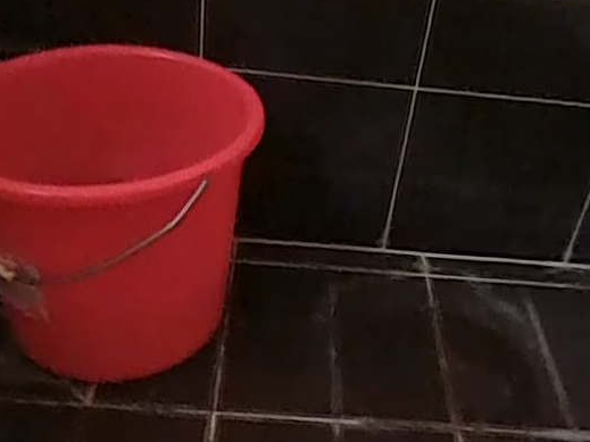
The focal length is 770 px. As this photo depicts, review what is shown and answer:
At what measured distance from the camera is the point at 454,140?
45.36 inches

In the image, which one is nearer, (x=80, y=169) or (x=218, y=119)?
(x=218, y=119)

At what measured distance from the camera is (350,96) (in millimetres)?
1106

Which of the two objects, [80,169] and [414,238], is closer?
[80,169]

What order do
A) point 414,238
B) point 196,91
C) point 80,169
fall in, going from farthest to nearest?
point 414,238
point 80,169
point 196,91

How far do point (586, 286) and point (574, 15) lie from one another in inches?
17.09

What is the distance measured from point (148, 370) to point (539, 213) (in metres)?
0.678

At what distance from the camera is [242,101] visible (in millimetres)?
1012

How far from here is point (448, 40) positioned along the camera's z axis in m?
1.049

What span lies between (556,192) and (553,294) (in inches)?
6.43

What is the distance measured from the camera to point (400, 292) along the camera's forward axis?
1214mm

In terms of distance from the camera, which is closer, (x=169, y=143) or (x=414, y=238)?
(x=169, y=143)

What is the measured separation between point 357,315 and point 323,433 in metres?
0.307

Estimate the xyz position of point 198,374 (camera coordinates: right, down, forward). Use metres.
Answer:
(-0.127, 0.202, 1.016)

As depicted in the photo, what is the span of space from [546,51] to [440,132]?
187 mm

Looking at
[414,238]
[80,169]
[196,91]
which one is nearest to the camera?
[196,91]

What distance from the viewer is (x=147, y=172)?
1141 millimetres

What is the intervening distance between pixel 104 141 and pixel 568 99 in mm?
676

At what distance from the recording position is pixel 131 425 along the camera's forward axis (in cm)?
95.1

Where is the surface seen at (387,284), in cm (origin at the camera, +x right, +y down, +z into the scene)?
(14.7, 10.1, 121.6)

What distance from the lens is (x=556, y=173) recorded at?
118.6 centimetres

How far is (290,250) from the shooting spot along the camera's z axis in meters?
1.246

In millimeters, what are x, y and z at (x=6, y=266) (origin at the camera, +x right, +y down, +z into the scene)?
(-316, 50, 854)
